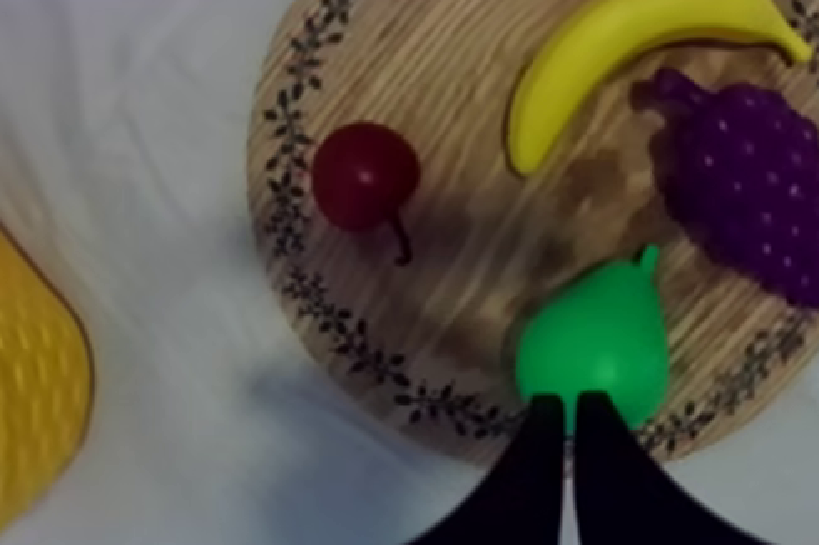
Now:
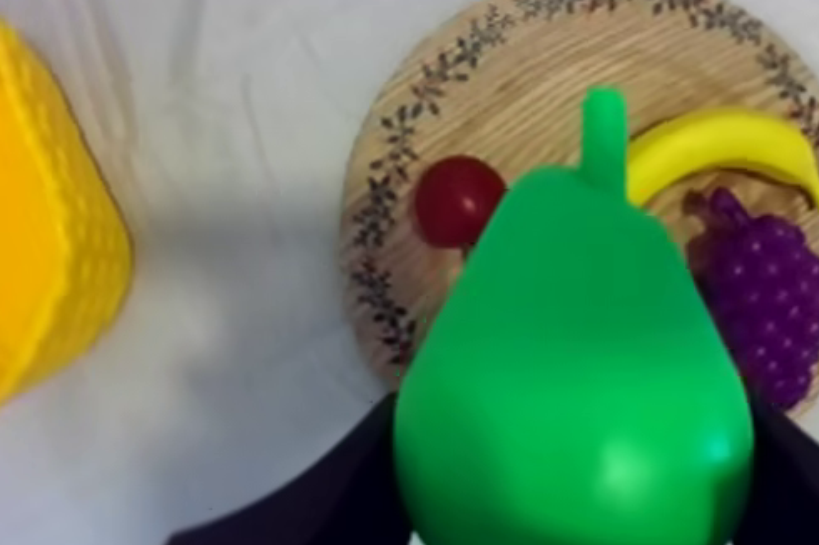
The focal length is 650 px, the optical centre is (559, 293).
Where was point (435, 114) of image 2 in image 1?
[318, 88]
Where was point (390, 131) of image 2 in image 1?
[276, 122]
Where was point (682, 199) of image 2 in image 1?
[629, 95]
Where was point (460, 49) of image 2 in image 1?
[326, 7]
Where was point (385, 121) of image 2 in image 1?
[268, 113]
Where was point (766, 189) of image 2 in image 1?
[729, 57]
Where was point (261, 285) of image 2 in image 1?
[204, 326]
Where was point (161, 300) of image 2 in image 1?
[120, 370]
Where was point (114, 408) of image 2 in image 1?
[115, 488]
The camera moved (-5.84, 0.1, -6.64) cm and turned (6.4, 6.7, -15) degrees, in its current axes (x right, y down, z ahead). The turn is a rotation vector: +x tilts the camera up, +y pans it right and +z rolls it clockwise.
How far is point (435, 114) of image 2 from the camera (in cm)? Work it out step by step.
Same point in image 1: (318, 88)
Lens distortion: too large to triangulate
Depth ≈ 37.0 cm
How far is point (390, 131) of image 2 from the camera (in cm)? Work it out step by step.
Same point in image 1: (276, 122)
Lens distortion: too large to triangulate
Depth ≈ 36.6 cm
